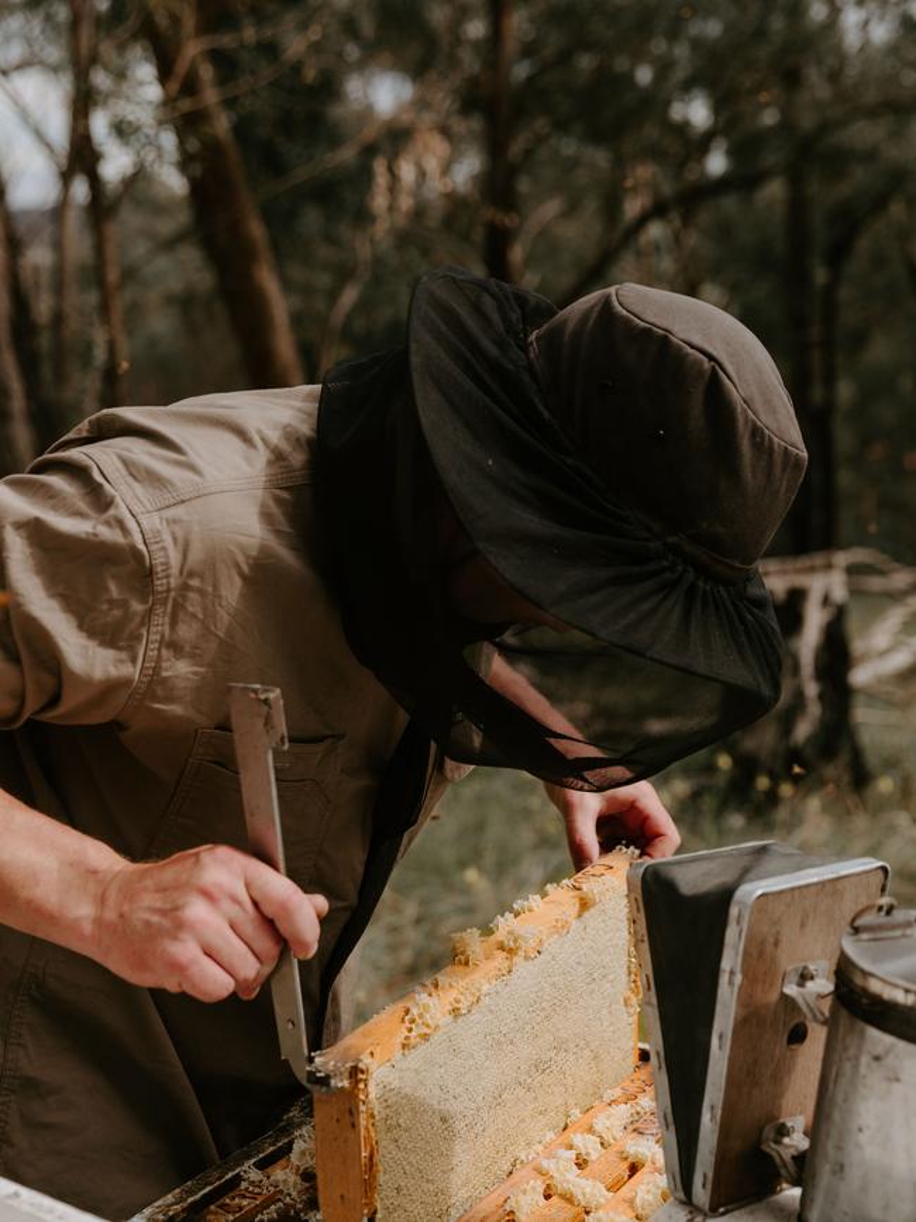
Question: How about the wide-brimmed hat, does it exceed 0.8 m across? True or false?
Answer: false

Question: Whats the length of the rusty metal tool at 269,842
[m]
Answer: approximately 0.27 m

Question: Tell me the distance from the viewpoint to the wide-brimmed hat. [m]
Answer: approximately 1.27 m

